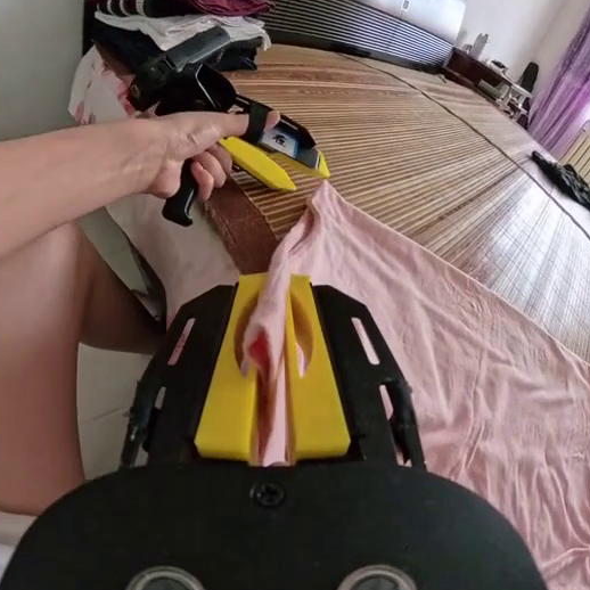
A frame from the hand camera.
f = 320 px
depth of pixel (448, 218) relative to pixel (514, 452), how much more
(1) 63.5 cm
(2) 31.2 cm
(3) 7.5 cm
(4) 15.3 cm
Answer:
(2)
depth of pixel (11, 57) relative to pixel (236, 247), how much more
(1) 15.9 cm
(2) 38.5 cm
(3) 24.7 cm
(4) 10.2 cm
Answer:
(3)
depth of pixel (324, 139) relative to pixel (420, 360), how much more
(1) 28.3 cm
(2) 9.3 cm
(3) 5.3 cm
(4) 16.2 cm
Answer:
(1)
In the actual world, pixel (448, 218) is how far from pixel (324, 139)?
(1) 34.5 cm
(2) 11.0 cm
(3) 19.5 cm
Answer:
(1)
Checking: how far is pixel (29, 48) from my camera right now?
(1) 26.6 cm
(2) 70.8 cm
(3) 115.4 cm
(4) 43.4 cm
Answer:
(2)
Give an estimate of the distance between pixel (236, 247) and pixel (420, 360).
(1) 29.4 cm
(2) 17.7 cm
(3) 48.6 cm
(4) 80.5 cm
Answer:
(1)
